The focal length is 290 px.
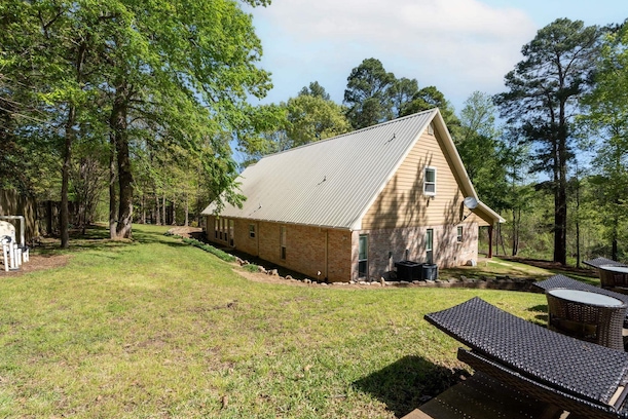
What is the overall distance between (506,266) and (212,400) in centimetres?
1994

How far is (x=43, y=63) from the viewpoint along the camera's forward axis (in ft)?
32.3

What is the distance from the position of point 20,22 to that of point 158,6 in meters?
4.39

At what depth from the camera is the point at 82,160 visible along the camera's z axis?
19.1m

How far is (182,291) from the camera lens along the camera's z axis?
789 cm

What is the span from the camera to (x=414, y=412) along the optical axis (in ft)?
10.7

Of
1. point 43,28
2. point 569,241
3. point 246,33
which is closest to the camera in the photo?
point 43,28

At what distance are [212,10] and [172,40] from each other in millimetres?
2234

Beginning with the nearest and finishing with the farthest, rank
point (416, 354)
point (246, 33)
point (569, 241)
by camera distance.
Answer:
1. point (416, 354)
2. point (246, 33)
3. point (569, 241)

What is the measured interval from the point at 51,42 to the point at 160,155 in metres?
10.3

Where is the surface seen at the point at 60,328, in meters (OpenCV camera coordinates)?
(-4.68, 2.19, 5.34)

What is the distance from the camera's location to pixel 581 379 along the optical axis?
2.79m

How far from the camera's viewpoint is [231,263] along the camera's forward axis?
1413cm

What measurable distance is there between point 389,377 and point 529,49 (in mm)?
27872

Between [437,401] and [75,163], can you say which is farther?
[75,163]

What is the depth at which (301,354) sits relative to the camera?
4528 millimetres

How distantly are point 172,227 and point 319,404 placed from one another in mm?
30216

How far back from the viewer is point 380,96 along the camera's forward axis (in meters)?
41.7

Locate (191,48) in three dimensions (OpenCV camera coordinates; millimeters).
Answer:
(-5200, -6830, 12449)

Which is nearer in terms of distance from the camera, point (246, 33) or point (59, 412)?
point (59, 412)

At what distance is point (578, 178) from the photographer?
2280 cm

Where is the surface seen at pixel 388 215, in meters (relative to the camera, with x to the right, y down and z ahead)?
(3.18, 0.25, 12.61)
